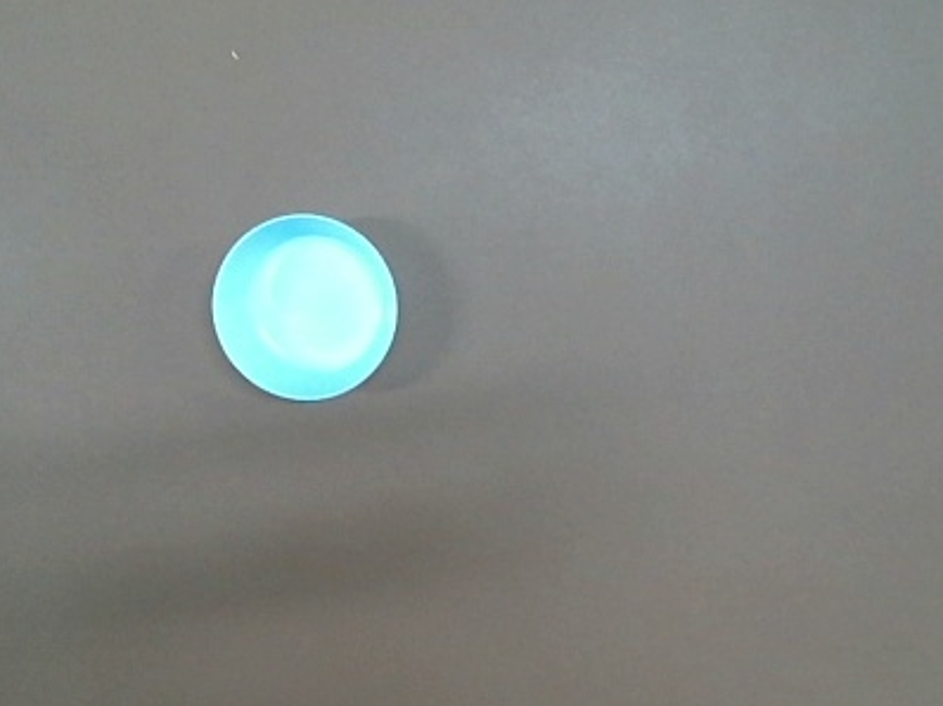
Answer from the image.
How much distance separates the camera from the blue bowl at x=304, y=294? approximately 63.0 centimeters
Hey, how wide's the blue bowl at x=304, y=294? approximately 12.2 centimeters
